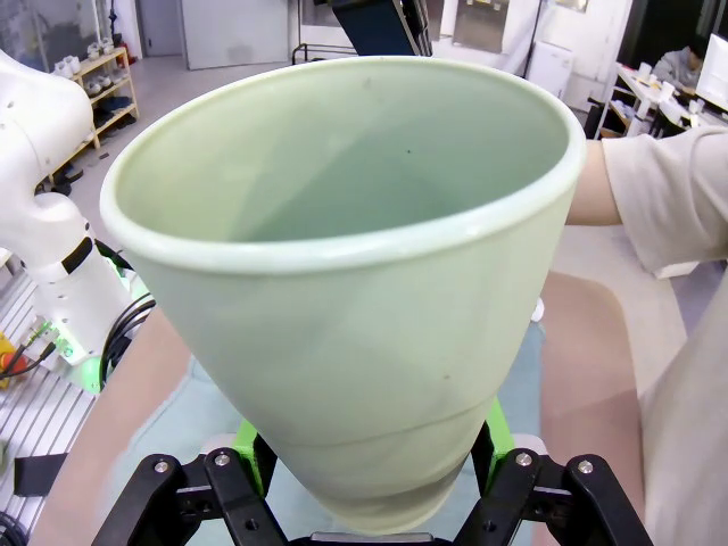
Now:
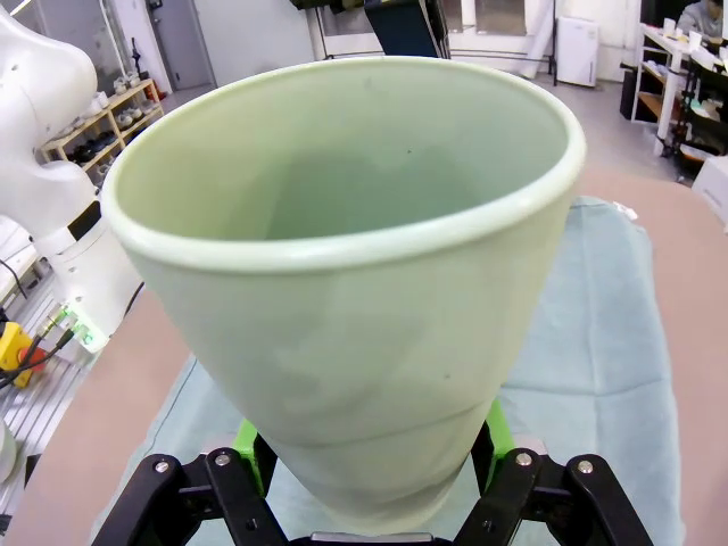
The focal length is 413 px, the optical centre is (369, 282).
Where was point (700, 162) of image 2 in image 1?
hidden
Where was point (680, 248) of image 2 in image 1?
[582, 351]
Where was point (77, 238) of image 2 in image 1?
[69, 271]
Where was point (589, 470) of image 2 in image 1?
on the gripper
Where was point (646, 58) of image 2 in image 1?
[615, 97]
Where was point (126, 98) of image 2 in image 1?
[98, 65]
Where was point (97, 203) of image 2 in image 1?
[88, 236]
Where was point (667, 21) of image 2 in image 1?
[643, 65]
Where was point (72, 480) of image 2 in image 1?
[89, 502]
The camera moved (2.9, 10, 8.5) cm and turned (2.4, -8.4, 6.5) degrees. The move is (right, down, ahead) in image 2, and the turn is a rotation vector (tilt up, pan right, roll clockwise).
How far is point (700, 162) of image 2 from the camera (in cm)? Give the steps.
Match in image 1: hidden, so can't triangulate
Depth ≈ 181.1 cm
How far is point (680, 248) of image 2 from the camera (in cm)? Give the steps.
Match in image 1: (582, 351)
Lens distortion: too large to triangulate
Depth ≈ 31.7 cm
